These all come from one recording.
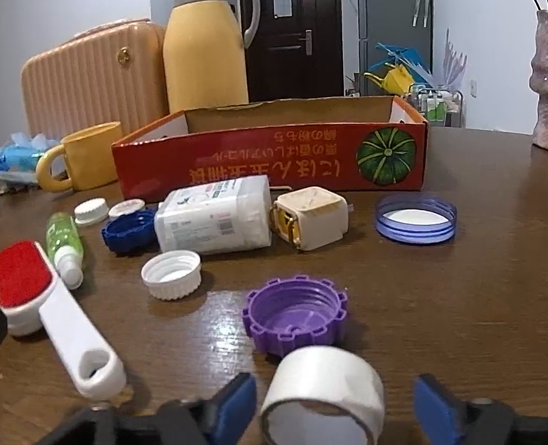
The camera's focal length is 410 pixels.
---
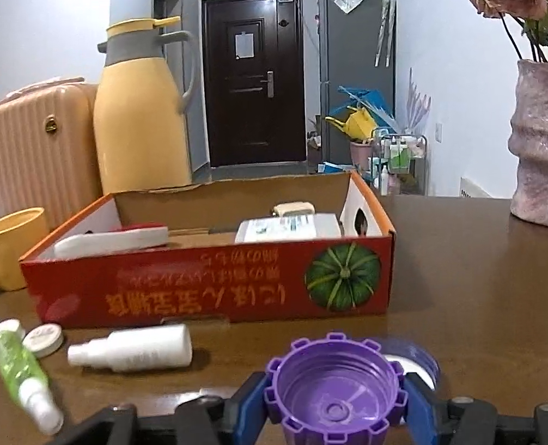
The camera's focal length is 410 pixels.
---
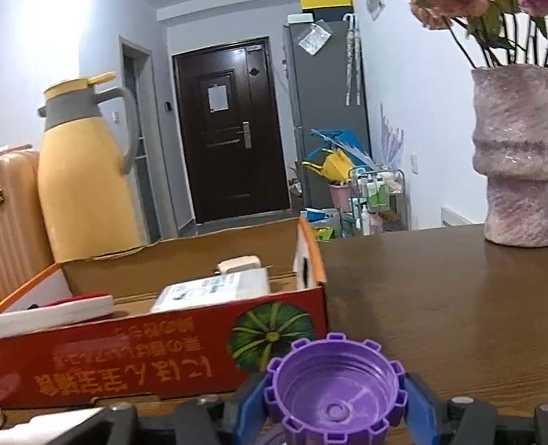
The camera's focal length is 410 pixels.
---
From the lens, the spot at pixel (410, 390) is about 4.4 inches away.
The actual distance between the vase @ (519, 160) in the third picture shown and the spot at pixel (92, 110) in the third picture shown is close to 22.7 inches.
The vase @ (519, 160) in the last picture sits 17.0 inches from the camera.
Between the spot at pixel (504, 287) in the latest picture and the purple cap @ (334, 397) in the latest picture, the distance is 12.4 inches.
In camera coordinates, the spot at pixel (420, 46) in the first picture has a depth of 110.0 inches.
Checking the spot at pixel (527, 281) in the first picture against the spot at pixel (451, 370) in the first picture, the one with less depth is the spot at pixel (451, 370) in the first picture.
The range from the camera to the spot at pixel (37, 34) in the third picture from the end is 108.4 inches.
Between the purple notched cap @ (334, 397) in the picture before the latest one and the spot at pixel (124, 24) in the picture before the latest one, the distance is 22.8 inches.
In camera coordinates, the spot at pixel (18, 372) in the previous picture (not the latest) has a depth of 9.3 inches.
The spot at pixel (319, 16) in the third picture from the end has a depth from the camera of 171.7 inches.
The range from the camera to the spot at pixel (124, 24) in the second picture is 20.3 inches.
